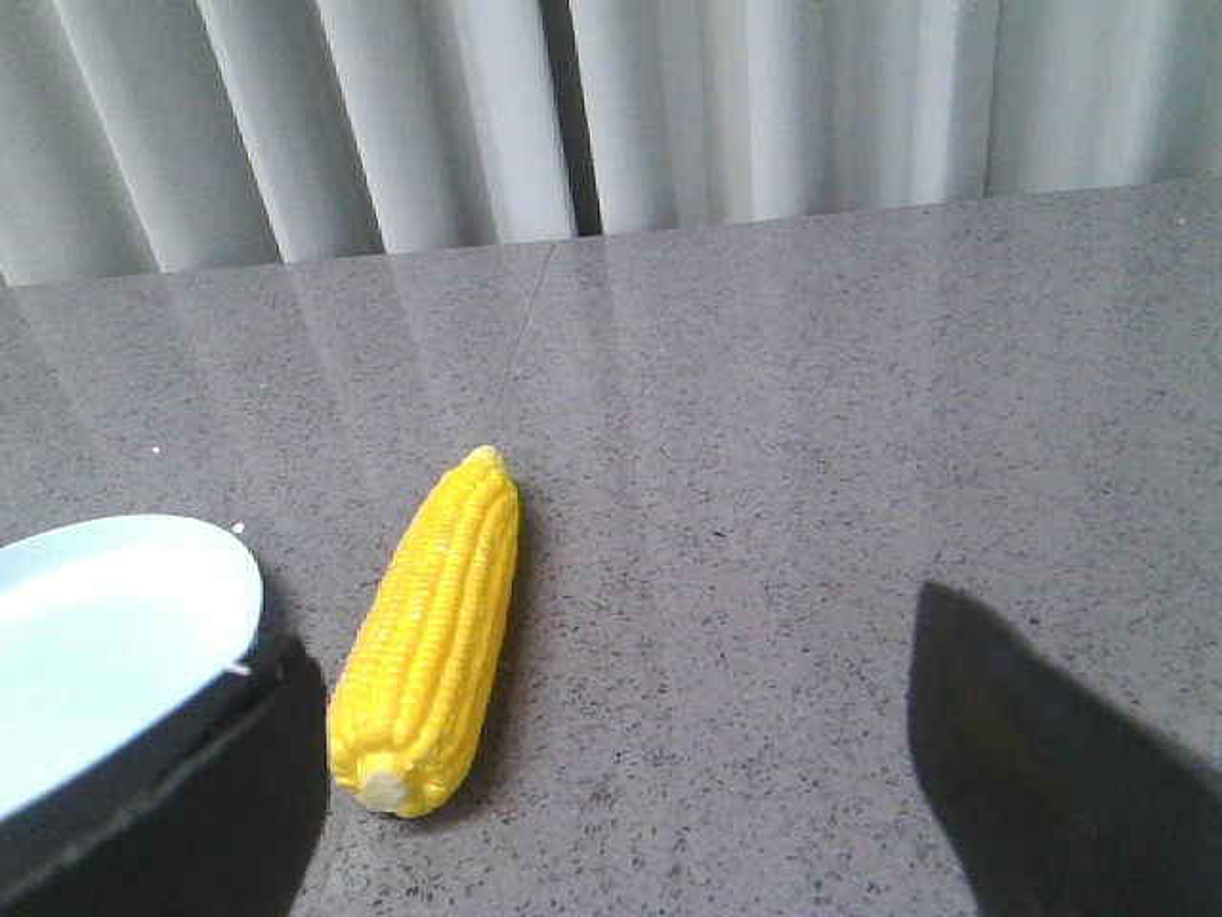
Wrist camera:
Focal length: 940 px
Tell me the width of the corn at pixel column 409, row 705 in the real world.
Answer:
Something like 47 millimetres.
